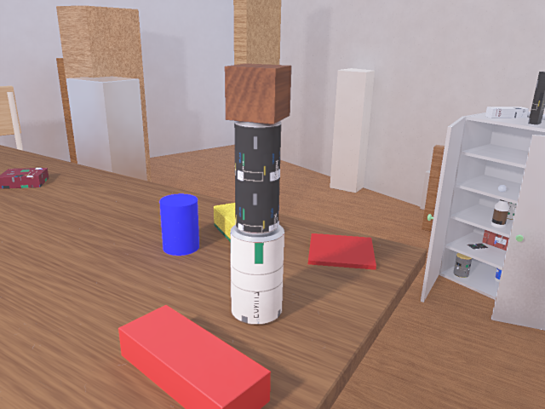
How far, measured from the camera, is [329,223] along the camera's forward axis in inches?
115.31

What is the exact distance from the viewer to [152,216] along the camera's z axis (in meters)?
0.91

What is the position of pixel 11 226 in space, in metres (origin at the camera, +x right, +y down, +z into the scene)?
(-0.486, 0.040, 0.848)

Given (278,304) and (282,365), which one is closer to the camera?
(282,365)

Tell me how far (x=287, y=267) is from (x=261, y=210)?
8.72 inches

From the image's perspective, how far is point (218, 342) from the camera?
1.586 ft

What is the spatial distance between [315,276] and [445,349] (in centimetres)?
131.8

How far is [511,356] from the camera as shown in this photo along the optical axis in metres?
1.74

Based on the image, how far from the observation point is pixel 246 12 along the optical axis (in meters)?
2.12

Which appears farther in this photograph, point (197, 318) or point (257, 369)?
point (197, 318)

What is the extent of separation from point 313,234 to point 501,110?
5.170 feet

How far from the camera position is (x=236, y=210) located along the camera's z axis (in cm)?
54.0

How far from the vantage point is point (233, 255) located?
554 millimetres

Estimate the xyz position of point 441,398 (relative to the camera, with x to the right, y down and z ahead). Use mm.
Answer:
(569, 652, 1533)

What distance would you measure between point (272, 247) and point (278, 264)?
2.8cm

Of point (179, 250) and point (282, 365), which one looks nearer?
point (282, 365)

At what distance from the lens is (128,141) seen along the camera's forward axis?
8.872 feet
